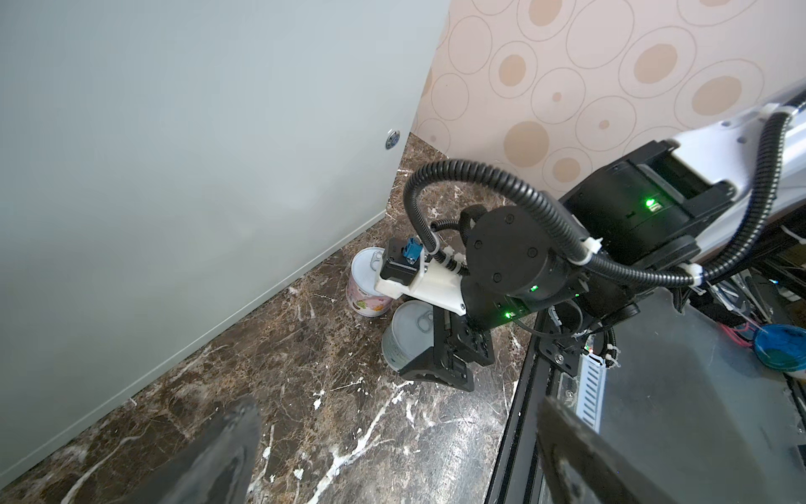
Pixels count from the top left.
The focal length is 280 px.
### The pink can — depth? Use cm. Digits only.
38.6

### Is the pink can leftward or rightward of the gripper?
left

